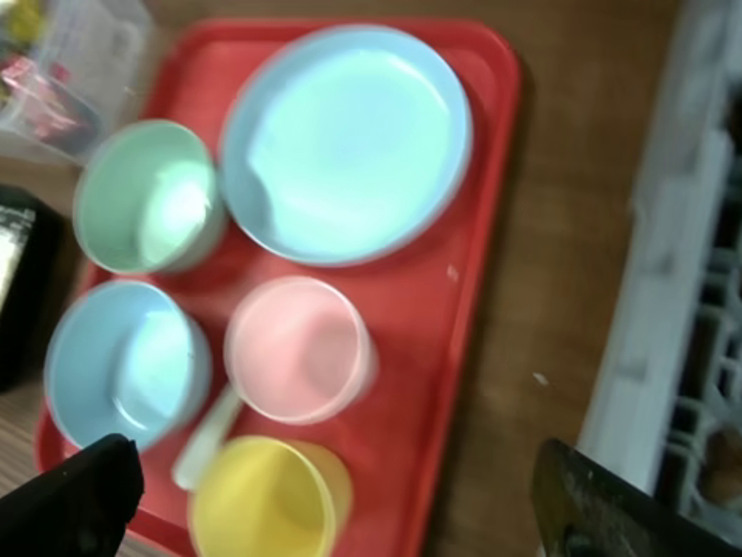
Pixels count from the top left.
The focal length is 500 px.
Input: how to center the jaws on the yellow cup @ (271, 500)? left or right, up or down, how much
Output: 0.039 meters left; 0.192 meters down
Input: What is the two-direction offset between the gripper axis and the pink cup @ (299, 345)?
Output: 0.018 meters left; 0.075 meters down
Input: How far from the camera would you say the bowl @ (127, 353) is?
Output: 0.390 meters
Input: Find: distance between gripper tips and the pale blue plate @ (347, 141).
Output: 0.315 meters
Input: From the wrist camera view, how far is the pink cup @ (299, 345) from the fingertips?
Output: 0.176 meters
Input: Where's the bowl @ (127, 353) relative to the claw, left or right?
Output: left
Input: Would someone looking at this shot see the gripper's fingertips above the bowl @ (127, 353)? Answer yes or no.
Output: no
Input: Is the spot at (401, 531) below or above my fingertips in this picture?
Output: below
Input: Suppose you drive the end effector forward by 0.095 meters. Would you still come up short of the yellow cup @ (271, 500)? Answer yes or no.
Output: yes
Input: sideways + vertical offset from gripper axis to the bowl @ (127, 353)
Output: 0.160 meters left; 0.145 meters down
